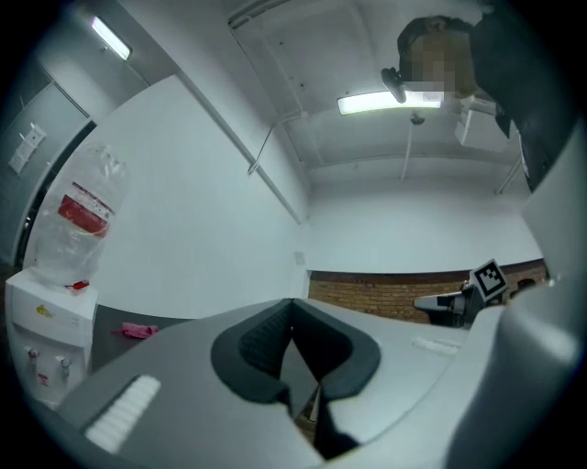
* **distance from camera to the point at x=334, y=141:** 174 centimetres
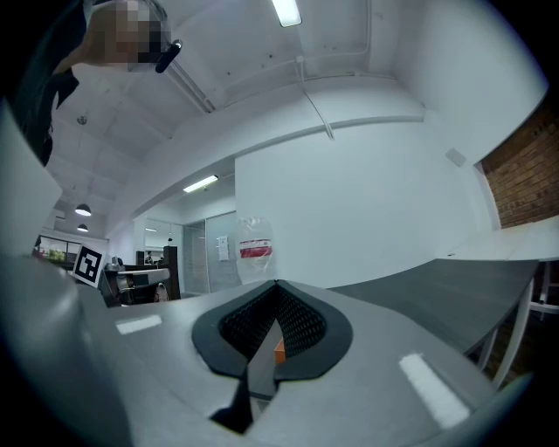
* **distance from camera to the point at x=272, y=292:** 10 centimetres
